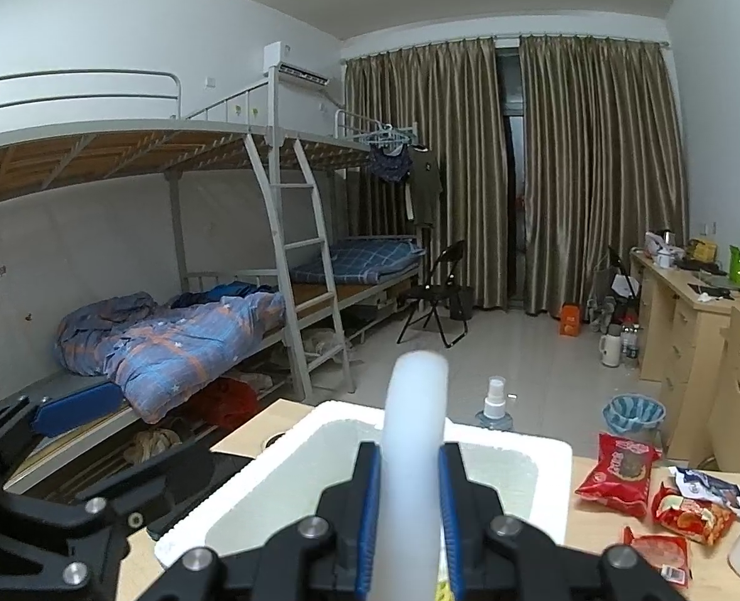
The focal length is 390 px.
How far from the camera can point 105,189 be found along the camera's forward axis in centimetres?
186.5

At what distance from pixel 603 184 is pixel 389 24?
269.6 centimetres

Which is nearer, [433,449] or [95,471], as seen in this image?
[433,449]

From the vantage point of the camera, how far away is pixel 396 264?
3239mm

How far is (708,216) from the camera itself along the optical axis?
6.459 feet

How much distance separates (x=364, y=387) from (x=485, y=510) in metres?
2.193

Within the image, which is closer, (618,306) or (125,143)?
(125,143)

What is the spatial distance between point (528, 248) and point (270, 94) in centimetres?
253.3

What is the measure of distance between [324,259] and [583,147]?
2.482 metres

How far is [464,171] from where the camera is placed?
11.164 feet

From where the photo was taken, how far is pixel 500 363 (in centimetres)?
241.7

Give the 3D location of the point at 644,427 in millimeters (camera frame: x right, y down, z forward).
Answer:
(1047, 456, 1139)

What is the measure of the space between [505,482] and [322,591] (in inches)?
7.20

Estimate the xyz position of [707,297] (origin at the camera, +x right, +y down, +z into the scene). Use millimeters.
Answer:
(1336, -70, 1110)

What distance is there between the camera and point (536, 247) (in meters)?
3.206

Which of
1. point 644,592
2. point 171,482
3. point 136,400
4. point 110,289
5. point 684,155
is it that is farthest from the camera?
point 684,155

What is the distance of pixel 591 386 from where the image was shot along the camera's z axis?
1976 millimetres

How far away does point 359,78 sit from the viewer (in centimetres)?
367.4

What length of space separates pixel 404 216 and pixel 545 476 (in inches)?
146.50

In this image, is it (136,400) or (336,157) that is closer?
(136,400)

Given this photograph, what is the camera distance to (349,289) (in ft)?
9.326

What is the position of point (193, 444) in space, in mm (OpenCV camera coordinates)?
(-61, 46, 113)

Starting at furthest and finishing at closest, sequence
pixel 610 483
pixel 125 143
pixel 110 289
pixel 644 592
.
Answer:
pixel 110 289 > pixel 125 143 > pixel 610 483 > pixel 644 592
